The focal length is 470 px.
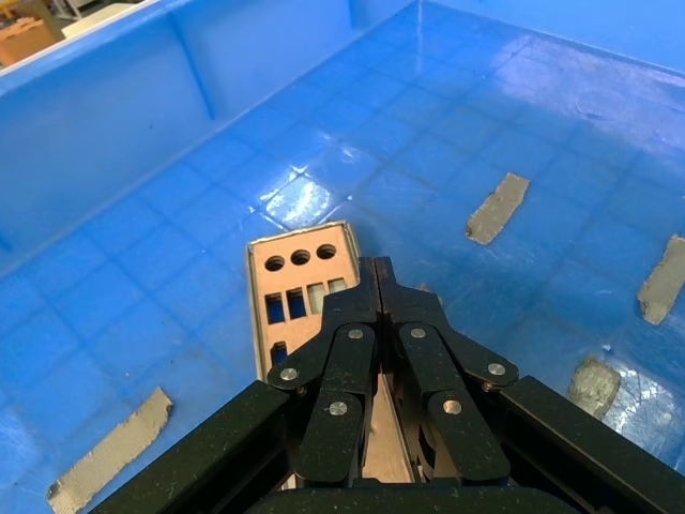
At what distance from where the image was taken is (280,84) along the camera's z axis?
311mm

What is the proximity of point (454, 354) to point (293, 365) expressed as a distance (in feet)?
0.126

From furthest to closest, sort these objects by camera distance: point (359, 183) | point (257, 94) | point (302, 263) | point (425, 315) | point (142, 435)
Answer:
point (257, 94) → point (359, 183) → point (302, 263) → point (142, 435) → point (425, 315)

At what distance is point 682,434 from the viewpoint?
0.152 meters

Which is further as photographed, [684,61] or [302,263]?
[684,61]

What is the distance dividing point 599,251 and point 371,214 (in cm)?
10.4

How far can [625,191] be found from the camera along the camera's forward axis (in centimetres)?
22.1

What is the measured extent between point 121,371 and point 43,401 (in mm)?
33

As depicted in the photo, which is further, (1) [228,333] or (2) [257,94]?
(2) [257,94]

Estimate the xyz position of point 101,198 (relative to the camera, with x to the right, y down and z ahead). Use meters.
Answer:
(-0.134, -0.032, 0.258)

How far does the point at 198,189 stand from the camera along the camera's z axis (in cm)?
26.1

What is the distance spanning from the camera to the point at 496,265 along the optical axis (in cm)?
20.4

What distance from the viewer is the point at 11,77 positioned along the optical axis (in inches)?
8.23

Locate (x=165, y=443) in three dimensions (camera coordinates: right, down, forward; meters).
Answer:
(-0.066, 0.070, 0.172)

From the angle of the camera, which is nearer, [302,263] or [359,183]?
[302,263]

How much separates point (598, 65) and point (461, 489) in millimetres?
297

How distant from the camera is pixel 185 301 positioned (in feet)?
0.699

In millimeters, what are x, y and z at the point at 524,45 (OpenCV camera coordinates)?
(121, -140, 308)

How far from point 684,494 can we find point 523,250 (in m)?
0.144

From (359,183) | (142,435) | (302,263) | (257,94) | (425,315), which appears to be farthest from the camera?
(257,94)

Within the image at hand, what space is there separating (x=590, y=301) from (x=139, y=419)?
18.5 centimetres

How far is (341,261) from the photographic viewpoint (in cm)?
20.1

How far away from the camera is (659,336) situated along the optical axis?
0.570ft
